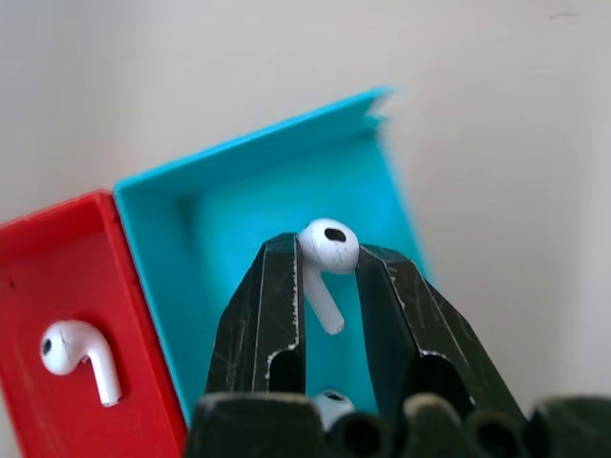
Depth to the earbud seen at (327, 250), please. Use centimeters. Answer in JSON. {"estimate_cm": 9.4}
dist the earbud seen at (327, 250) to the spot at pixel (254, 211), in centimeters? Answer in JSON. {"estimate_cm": 3.2}
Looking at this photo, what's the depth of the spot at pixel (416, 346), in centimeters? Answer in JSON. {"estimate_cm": 6.2}
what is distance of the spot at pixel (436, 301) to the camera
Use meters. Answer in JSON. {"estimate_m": 0.071}
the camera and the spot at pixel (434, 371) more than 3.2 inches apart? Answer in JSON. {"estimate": false}
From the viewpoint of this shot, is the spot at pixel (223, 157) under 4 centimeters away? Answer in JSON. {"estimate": false}
